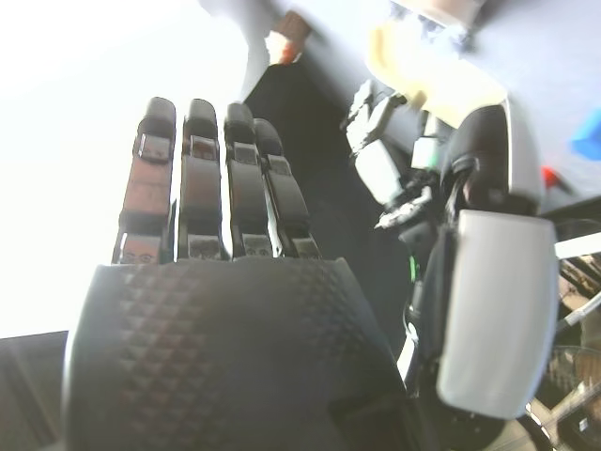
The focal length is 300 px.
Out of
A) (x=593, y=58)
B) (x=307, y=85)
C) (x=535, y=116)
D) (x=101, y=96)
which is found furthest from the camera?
(x=307, y=85)

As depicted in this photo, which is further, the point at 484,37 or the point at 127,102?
the point at 127,102

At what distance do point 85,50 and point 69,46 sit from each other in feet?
0.064

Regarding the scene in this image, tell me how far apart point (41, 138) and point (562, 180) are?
0.750 metres

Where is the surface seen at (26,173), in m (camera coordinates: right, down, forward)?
(-0.417, -0.104, 0.430)

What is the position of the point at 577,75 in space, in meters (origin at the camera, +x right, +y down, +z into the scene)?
(0.235, -0.142, 0.238)

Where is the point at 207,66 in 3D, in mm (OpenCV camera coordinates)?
(-166, -308, 513)

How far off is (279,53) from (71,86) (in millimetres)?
319

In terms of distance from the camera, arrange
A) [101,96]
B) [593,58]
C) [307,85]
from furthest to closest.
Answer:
[307,85] > [101,96] > [593,58]

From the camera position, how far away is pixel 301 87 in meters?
0.732

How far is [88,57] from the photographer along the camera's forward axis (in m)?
0.403

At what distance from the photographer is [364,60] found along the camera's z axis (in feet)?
1.565

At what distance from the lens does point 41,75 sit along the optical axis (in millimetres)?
381

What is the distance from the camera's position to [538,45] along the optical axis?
0.238 meters

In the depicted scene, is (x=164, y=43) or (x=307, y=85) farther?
(x=307, y=85)

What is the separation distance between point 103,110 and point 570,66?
0.584 metres

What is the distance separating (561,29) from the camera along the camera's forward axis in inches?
8.34

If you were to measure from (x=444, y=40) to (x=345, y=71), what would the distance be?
0.981 feet

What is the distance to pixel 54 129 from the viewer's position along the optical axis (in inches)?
16.73

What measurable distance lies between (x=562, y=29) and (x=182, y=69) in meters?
0.506

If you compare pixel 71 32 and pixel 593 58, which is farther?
pixel 71 32

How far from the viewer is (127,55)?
1.416ft

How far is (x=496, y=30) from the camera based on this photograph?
0.833ft
